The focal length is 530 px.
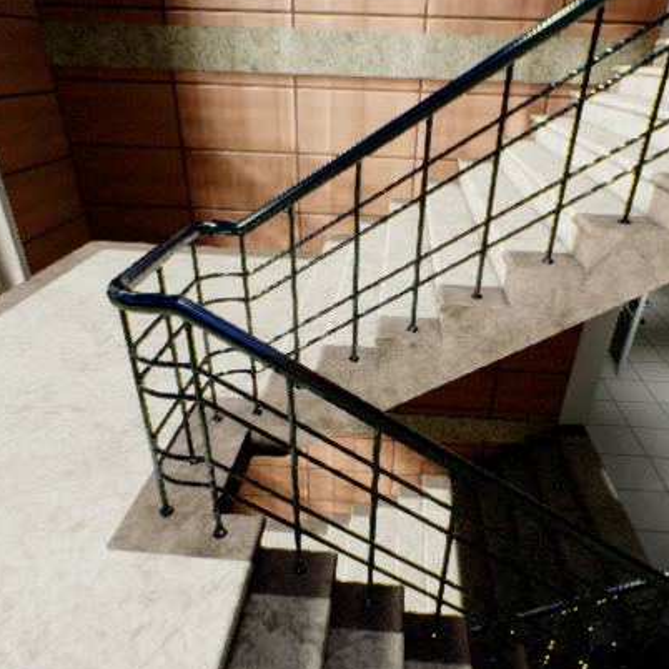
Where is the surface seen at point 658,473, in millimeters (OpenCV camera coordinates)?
(3103, 1337, 4827)

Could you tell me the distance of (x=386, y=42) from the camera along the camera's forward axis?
4.22 meters

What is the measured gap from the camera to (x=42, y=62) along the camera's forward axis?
14.9 ft

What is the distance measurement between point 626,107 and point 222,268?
3.16 metres

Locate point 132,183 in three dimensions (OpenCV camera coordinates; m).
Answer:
(-1.79, -1.32, 5.00)

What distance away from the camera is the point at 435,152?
455cm

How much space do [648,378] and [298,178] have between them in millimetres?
4875

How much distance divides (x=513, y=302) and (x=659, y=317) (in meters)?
7.20

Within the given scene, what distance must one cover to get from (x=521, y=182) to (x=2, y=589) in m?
3.35

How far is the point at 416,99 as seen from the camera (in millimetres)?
4394

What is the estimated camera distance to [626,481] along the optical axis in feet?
15.5

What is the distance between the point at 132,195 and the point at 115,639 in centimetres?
420

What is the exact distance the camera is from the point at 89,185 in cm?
505

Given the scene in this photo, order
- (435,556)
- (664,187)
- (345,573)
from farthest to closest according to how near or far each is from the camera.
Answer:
(345,573) > (435,556) > (664,187)

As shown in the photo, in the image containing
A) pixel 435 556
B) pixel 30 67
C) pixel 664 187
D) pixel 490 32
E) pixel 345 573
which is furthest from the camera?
pixel 345 573

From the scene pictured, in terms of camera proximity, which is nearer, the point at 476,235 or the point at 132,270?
the point at 132,270

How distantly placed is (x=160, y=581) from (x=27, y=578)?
0.46 m

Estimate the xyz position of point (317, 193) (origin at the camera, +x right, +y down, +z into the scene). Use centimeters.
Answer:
(-14, -122, 483)

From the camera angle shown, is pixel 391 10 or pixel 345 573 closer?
pixel 391 10

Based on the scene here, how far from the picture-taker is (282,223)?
4988mm

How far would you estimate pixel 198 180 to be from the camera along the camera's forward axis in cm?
491

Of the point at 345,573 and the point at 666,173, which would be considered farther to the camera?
the point at 345,573

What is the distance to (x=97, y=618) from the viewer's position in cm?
172
